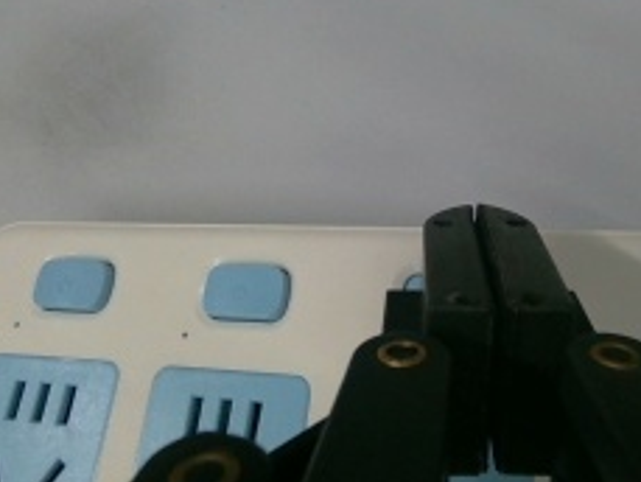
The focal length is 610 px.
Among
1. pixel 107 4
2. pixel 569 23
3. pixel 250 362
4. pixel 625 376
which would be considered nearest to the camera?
pixel 625 376

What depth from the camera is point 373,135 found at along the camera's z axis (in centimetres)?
16.5

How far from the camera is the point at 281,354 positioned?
4.90 inches

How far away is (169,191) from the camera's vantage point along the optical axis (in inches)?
7.17

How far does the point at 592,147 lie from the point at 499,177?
2.4cm

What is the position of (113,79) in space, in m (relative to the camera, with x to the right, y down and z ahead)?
(-0.065, -0.052, 0.204)

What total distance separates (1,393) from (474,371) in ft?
0.369

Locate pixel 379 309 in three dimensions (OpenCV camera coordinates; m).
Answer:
(0.012, 0.013, 0.120)

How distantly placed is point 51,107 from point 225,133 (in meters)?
0.065

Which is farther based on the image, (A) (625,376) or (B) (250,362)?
(B) (250,362)

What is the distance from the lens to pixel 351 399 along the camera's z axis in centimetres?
6.3

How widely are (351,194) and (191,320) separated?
0.175ft

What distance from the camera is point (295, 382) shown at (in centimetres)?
12.2

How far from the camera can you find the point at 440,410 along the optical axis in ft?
0.197

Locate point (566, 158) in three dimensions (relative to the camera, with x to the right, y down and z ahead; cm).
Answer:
(6.2, -2.1, 14.4)

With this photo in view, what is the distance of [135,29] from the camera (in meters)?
0.208

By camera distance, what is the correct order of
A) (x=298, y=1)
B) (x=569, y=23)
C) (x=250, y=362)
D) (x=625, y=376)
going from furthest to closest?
1. (x=298, y=1)
2. (x=569, y=23)
3. (x=250, y=362)
4. (x=625, y=376)

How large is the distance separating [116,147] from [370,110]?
0.262 ft

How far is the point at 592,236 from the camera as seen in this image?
0.366ft

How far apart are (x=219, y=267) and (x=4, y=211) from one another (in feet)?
0.325

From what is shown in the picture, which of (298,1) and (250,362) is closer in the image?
(250,362)

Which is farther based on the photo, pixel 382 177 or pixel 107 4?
pixel 107 4

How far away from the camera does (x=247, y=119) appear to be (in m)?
0.181
